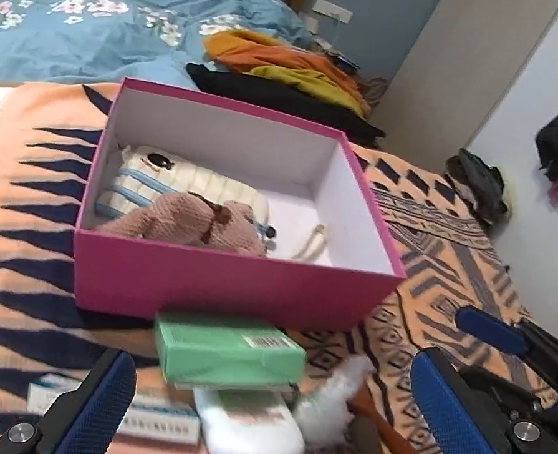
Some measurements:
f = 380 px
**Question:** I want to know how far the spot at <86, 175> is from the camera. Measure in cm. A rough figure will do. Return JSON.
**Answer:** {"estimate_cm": 42}

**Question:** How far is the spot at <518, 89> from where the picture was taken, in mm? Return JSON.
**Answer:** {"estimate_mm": 1585}

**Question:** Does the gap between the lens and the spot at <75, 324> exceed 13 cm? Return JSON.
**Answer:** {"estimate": true}

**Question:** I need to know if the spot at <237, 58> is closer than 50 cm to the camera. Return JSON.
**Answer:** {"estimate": false}

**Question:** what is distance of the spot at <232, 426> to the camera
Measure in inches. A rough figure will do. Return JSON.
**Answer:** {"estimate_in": 9}

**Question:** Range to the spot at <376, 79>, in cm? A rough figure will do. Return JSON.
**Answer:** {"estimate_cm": 251}

